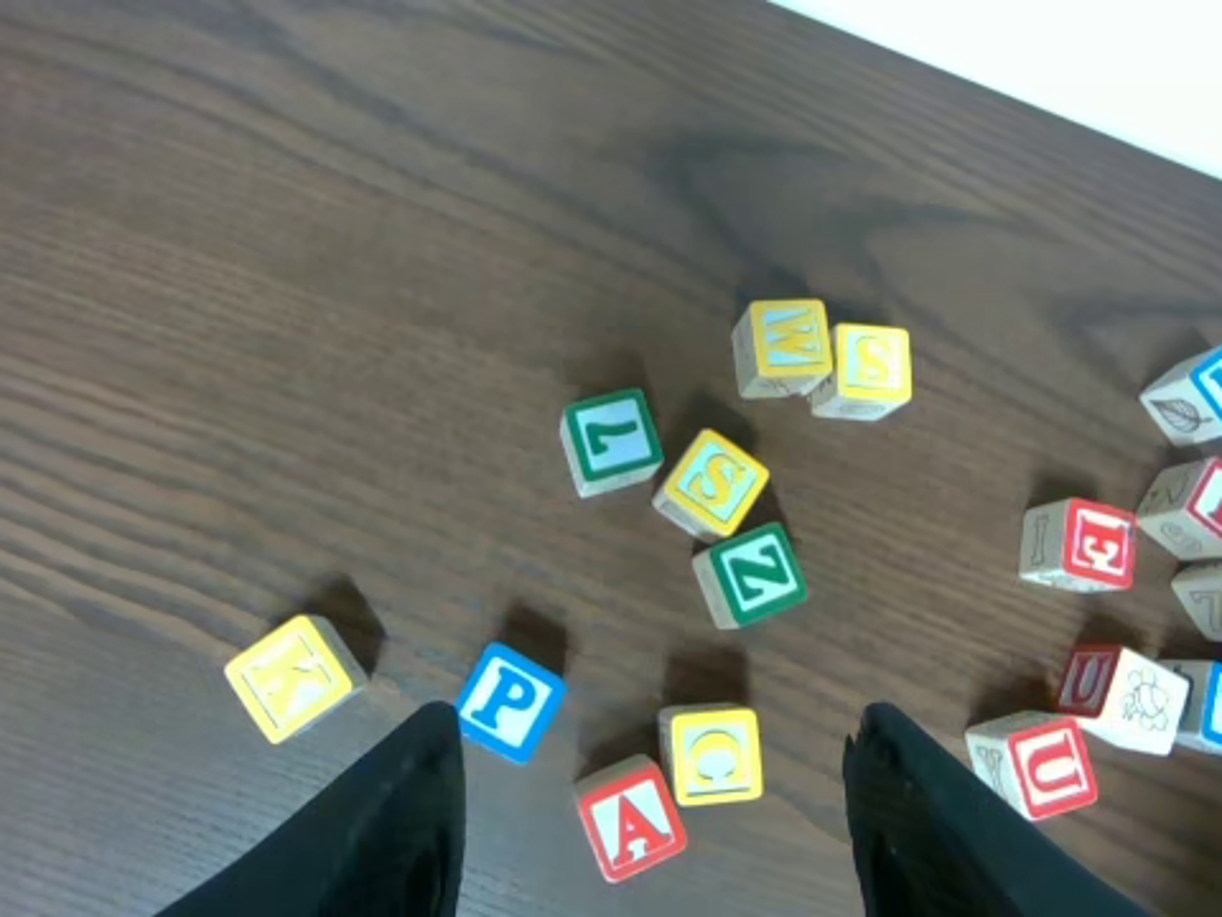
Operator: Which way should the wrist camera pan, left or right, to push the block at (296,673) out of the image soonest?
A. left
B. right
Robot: B
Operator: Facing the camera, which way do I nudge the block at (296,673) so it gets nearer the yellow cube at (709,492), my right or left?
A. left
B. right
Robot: A
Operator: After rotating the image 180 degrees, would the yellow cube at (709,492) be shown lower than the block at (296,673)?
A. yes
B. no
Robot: A
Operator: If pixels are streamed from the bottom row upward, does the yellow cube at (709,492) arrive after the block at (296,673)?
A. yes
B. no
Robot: A
